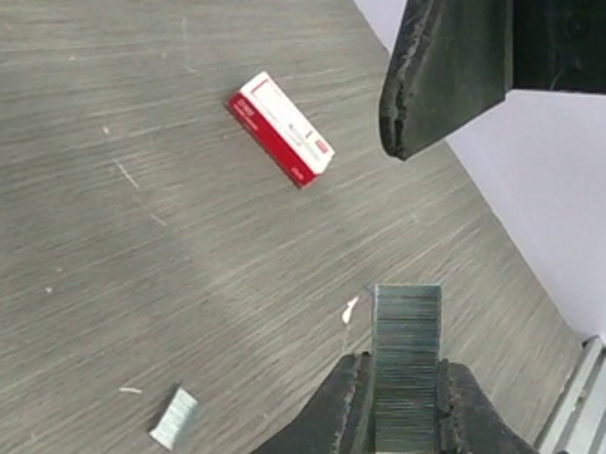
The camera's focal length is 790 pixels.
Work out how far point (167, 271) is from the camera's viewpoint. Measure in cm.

37.8 cm

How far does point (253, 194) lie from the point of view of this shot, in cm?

45.7 cm

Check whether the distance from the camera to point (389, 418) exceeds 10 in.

no

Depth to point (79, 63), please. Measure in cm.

41.5 cm

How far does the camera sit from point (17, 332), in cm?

30.5 cm

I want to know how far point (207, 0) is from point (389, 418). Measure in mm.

445 mm

